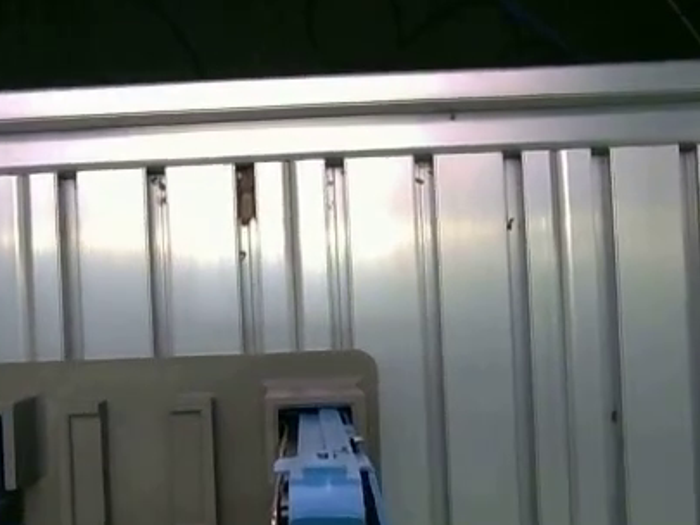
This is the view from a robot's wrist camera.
| depth to point <173, 425> | 279mm |
| depth to point <429, 87> | 312mm |
| depth to point <59, 354> | 293mm |
| depth to point <292, 66> | 1145mm |
| depth to point <360, 183> | 309mm |
| depth to point <4, 327> | 294mm |
| true distance point <429, 87> to point <655, 316> | 144mm |
